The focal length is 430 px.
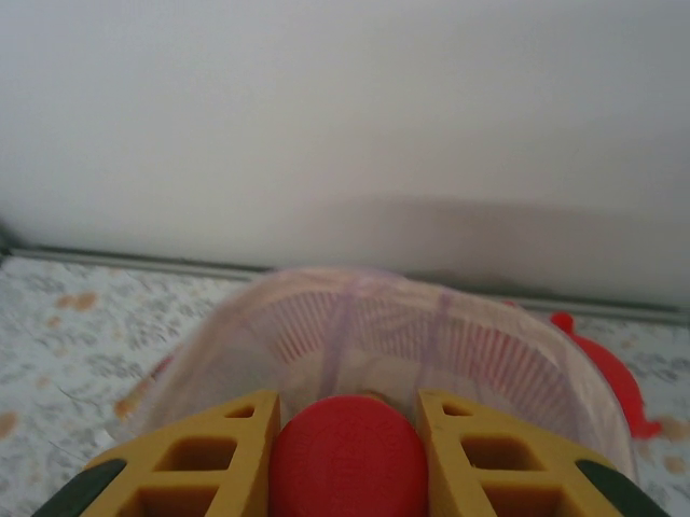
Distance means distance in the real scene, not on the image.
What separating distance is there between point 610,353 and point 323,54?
45.8cm

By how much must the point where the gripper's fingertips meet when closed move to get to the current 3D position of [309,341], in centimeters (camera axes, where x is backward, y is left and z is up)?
(-25.4, 3.0, -3.5)

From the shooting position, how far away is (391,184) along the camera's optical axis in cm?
51.3

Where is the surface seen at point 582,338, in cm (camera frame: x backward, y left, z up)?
(-52.8, -29.6, -10.2)

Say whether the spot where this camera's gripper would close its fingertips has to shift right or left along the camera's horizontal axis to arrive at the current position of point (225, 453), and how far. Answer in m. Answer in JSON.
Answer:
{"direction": "left", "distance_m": 0.020}

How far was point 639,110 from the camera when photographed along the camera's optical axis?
0.378 meters

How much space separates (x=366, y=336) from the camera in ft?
1.092

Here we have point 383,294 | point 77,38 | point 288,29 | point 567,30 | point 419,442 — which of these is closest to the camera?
point 419,442

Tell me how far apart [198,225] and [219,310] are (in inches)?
16.64

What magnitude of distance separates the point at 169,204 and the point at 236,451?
63.9 cm

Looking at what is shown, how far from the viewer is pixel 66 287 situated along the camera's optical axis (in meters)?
0.732

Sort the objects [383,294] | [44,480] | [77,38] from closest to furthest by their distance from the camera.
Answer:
1. [383,294]
2. [77,38]
3. [44,480]

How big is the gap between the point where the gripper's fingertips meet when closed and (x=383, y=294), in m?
0.194

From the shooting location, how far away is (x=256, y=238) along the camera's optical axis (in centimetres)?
66.2

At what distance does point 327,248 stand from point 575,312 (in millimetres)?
357

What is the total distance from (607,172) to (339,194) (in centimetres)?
30.0

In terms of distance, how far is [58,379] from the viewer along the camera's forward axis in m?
0.617

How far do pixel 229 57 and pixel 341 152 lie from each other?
0.152m

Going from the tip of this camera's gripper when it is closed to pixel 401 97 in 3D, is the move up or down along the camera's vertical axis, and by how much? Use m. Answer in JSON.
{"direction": "up", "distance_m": 0.192}

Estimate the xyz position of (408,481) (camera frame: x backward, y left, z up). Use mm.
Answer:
(-58, -9, -31)

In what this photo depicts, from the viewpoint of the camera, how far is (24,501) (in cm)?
51.8

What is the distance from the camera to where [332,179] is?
0.527 m

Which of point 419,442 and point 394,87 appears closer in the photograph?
point 419,442

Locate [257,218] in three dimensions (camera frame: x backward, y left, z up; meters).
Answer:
(-0.622, 0.130, 0.058)

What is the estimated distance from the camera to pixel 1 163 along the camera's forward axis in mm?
667

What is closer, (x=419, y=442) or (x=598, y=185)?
(x=419, y=442)

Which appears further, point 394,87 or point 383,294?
point 394,87
